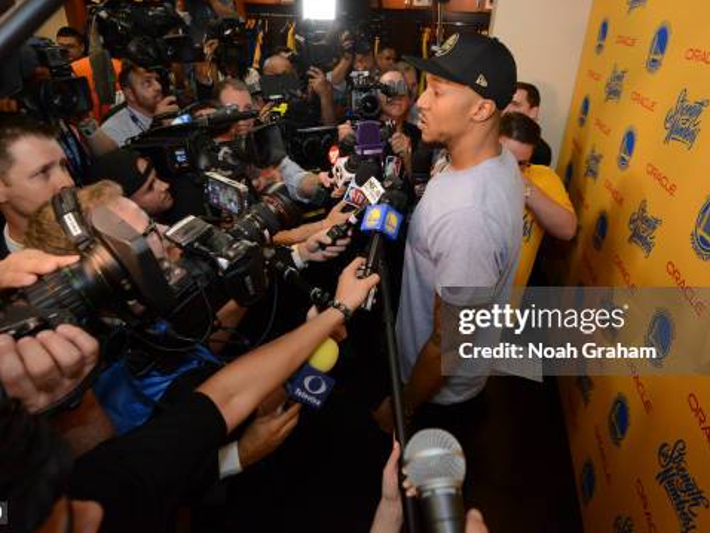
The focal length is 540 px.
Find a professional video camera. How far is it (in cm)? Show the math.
Position in the image: (144, 27)
Endpoints: (106, 0), (199, 61)
Apparent span = sqrt((199 - 106)^2 + (61 - 0)^2) = 111 px
Real span: about 38.0 cm
Depth = focal length * real span / apparent span = 540 * 38.0 / 111 = 184.9 cm
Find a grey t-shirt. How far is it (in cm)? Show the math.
Position in the image: (459, 254)
Endpoints: (432, 400), (492, 159)
Apparent span = sqrt((492 - 432)^2 + (400 - 159)^2) = 248 px
Real span: about 57.7 cm
Depth = focal length * real span / apparent span = 540 * 57.7 / 248 = 125.6 cm
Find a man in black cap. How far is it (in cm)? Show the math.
Position in the image: (458, 230)
Endpoints: (437, 426), (479, 34)
Apparent span = sqrt((479 - 437)^2 + (426 - 34)^2) = 394 px
Real span: about 95.2 cm
Depth = focal length * real span / apparent span = 540 * 95.2 / 394 = 130.5 cm
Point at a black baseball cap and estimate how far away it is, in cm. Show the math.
Position in the image: (474, 66)
Endpoints: (406, 55), (516, 79)
Apparent span = sqrt((516 - 406)^2 + (79 - 55)^2) = 113 px
Real span: about 27.0 cm
Depth = focal length * real span / apparent span = 540 * 27.0 / 113 = 129.0 cm
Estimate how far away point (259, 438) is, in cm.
117.9
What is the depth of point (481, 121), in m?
1.290
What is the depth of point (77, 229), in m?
0.886
